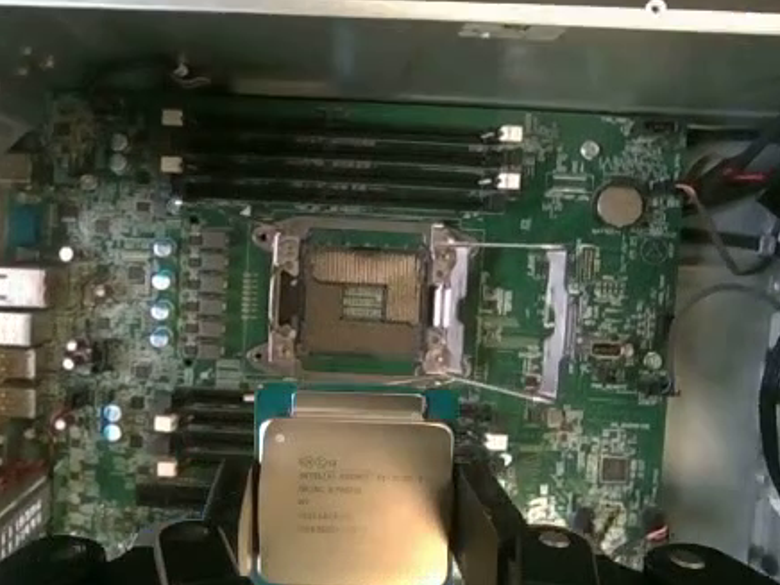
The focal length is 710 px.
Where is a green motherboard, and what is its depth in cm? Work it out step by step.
Pixel: (186, 203)
Edge pixels: (54, 321), (665, 332)
Span in pixels = sqrt((665 - 54)^2 + (332 - 321)^2) = 611 px
Physical span ≈ 28.5 cm
Distance = focal length * physical span / span in pixels = 710 * 28.5 / 611 = 33.1 cm
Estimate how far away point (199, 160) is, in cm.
32.2
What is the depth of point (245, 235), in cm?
32.8
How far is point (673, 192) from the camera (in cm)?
31.9
